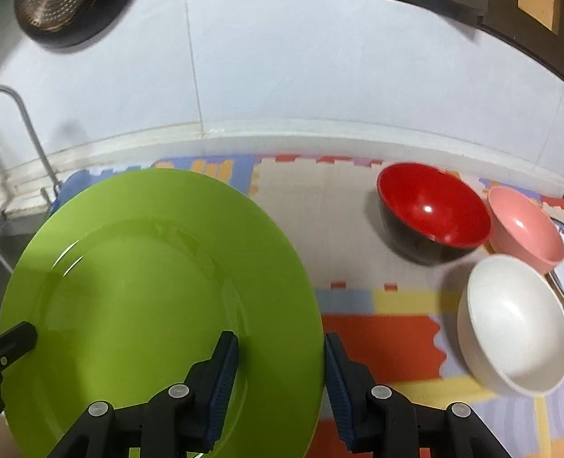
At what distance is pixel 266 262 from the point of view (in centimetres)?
13.0

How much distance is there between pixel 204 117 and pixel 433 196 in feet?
1.013

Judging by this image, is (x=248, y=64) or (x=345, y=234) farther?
(x=248, y=64)

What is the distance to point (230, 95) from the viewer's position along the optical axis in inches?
13.26

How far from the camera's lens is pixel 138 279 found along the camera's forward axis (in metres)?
0.144

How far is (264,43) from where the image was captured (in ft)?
0.938

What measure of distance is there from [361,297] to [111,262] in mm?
196

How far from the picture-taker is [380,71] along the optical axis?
0.303 metres

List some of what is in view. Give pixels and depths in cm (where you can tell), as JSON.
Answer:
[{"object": "pink bowl", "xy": [521, 229]}, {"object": "colourful foam mat", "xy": [387, 315], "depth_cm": 21.5}, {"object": "white bowl", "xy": [513, 323], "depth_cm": 18.6}, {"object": "red bowl", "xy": [431, 211], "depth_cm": 27.4}]

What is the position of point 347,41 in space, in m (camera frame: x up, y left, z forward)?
(0.234, -0.079, 0.278)

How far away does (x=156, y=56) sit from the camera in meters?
0.288

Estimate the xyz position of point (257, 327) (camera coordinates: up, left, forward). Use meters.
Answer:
(-0.042, 0.011, 0.114)

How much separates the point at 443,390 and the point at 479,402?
0.040 m

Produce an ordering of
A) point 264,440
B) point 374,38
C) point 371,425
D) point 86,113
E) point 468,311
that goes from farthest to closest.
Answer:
point 86,113, point 374,38, point 468,311, point 264,440, point 371,425

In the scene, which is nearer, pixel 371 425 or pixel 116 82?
pixel 371 425

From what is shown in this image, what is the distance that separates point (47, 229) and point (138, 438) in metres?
0.164

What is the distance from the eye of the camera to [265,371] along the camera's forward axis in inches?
4.05

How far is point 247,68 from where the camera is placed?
0.310 m
